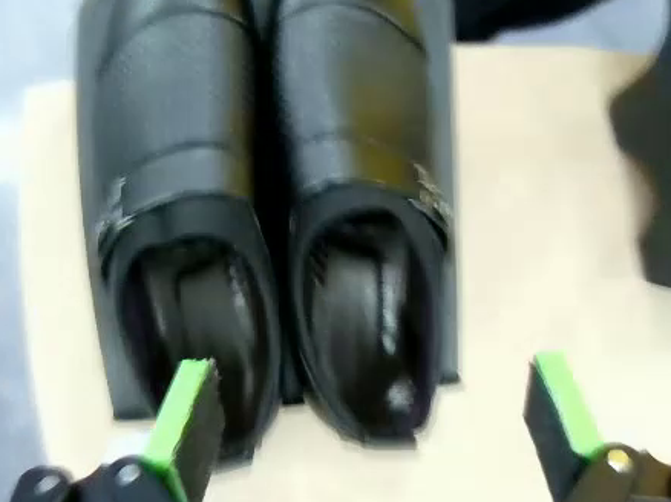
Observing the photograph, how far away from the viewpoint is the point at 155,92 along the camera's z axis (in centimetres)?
22.2

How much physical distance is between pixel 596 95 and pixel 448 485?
0.346 meters

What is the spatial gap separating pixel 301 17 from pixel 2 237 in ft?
4.237

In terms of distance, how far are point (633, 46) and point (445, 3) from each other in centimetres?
147.2

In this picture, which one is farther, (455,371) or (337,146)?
(455,371)

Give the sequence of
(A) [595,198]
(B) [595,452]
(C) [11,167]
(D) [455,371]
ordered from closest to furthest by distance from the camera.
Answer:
(B) [595,452], (D) [455,371], (A) [595,198], (C) [11,167]

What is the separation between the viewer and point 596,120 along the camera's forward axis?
1.413 ft

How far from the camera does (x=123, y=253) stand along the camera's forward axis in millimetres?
213

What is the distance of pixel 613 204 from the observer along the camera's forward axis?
42.4cm

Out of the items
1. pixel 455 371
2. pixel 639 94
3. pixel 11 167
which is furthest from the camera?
pixel 11 167

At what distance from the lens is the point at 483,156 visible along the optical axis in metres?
0.413

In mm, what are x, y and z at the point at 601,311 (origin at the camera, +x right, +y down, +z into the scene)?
(213, 51, 412)

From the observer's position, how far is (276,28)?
0.254 meters

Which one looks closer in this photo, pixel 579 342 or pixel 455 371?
pixel 455 371

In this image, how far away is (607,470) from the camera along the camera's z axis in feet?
0.296

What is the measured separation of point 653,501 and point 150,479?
0.094 metres

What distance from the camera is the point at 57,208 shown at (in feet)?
1.212

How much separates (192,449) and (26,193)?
33.1 cm

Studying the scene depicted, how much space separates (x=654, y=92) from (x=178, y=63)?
0.349 metres

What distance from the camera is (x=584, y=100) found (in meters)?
0.432

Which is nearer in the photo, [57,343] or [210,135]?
[210,135]

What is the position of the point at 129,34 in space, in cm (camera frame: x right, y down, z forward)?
(-9.7, -9.9, 23.3)

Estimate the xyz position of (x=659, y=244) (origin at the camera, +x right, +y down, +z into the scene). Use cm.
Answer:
(25.8, -0.3, 39.3)
